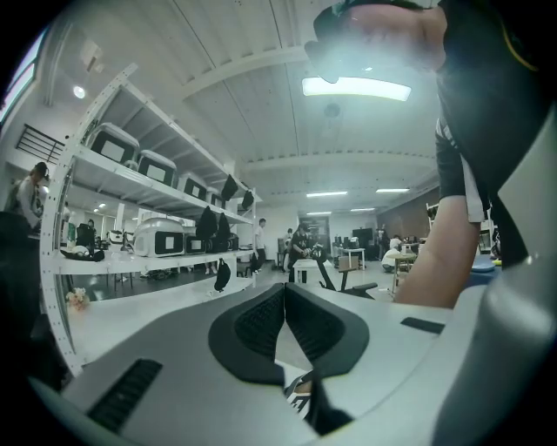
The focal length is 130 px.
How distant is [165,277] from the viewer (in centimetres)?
239.1

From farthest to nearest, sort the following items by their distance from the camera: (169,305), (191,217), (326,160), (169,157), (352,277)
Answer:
(352,277), (326,160), (191,217), (169,157), (169,305)

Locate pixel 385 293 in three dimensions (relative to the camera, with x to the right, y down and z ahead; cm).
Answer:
(206.9, 143.1, 197.5)

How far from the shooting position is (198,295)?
1.034 meters

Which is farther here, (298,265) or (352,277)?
(352,277)

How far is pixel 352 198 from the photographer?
15.510 feet

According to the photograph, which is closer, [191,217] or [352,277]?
[191,217]

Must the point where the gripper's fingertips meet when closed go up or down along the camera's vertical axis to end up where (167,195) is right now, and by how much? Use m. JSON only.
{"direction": "up", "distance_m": 0.211}

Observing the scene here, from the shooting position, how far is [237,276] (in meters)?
2.143

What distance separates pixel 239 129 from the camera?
181.6 centimetres

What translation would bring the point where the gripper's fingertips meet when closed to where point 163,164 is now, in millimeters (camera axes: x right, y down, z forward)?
(-765, -422, 531)

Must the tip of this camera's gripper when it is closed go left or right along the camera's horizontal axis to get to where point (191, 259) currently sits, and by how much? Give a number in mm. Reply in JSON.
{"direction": "left", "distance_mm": 629}

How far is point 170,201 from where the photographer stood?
77.9 centimetres

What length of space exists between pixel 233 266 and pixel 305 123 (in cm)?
259.4

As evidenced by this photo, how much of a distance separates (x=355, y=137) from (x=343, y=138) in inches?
8.80

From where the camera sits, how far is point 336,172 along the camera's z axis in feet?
10.381

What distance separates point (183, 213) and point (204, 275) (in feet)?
8.211

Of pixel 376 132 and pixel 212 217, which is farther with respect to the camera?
pixel 376 132

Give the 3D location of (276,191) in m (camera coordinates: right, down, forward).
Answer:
(-0.145, -1.027, 4.406)

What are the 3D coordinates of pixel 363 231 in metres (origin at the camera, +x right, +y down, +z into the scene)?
(3.540, 0.430, 5.077)

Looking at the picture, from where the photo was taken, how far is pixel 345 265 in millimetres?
4258

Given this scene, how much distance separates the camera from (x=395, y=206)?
4.609m

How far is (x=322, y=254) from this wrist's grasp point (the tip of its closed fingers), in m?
1.336

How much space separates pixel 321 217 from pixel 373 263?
2.879m

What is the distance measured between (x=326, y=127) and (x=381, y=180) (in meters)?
2.854

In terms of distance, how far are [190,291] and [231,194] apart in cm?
109.9

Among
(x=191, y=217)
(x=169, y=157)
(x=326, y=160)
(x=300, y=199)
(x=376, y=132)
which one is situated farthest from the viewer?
(x=300, y=199)
